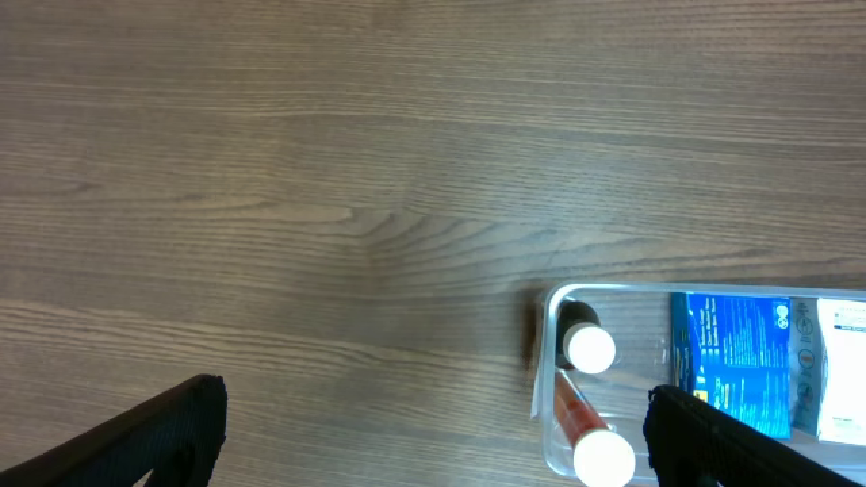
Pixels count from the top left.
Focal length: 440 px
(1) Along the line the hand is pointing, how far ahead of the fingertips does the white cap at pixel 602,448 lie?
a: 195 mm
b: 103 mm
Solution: b: 103 mm
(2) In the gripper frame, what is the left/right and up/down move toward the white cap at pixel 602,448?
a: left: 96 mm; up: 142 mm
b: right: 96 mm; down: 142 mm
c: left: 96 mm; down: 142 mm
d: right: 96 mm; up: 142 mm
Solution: b: right: 96 mm; down: 142 mm
